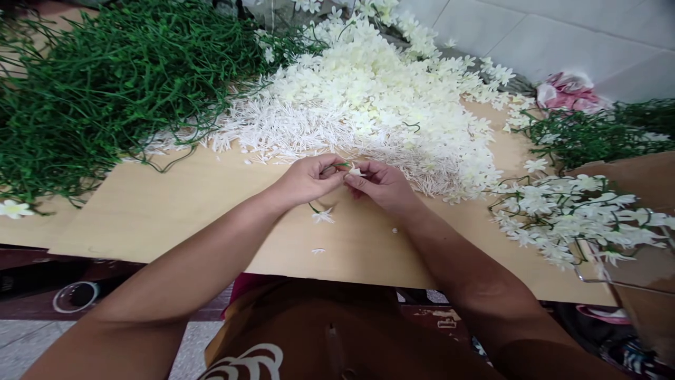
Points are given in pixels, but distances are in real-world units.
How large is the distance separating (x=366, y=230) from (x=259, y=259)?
0.153 metres

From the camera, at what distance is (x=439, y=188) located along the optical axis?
283mm

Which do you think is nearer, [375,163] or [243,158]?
[375,163]

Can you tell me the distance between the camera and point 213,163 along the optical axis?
0.822 feet

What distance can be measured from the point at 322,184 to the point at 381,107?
0.249 metres

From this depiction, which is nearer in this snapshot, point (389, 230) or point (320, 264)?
point (320, 264)

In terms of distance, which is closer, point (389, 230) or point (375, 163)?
point (375, 163)

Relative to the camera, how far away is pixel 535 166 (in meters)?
0.327

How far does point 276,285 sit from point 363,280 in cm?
21.4

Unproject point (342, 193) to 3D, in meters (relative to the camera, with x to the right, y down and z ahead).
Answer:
(0.015, 0.007, 0.258)

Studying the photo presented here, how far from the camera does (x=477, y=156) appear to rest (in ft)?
1.004

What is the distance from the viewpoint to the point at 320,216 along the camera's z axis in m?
0.211

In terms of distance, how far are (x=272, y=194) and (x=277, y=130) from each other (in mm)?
160

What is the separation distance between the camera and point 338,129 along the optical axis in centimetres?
28.9

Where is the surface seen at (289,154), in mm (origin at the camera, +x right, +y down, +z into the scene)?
(-70, -77, 266)

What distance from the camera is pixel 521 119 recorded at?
0.379m

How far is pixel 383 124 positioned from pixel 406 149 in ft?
0.226

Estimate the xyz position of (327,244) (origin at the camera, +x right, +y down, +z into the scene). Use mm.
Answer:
(-7, 99, 232)

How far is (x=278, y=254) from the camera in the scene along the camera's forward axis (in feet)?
0.724

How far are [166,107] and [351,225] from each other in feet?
1.074

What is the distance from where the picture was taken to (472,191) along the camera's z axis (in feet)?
0.936
